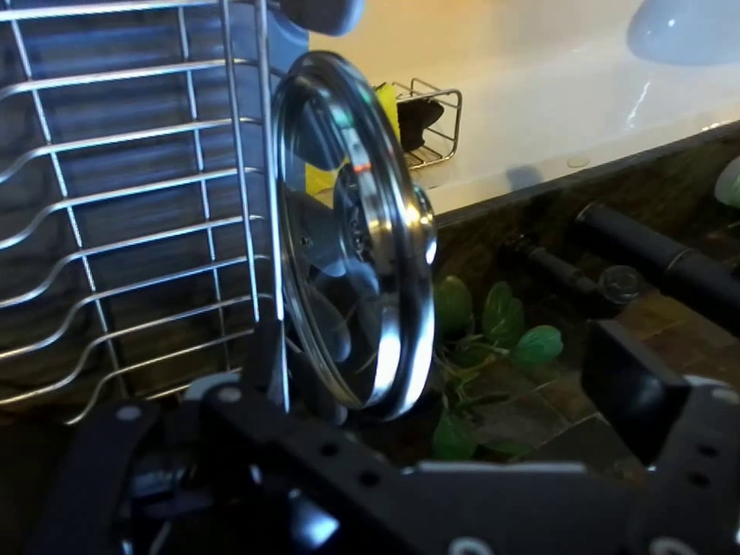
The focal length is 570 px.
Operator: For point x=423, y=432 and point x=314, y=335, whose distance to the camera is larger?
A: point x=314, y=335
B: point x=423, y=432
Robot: B
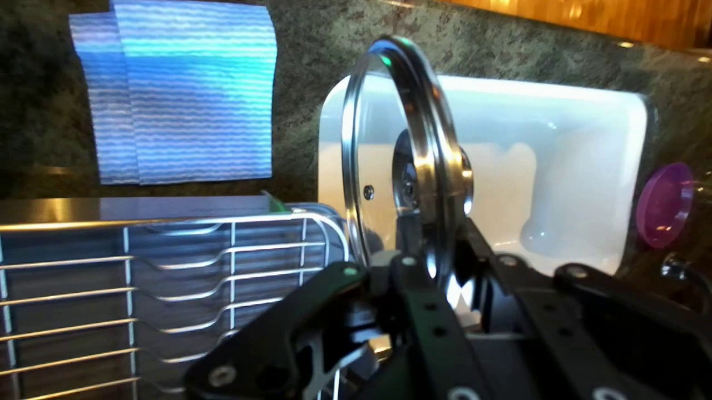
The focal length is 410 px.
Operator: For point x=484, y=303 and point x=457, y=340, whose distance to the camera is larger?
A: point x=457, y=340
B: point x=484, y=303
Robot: B
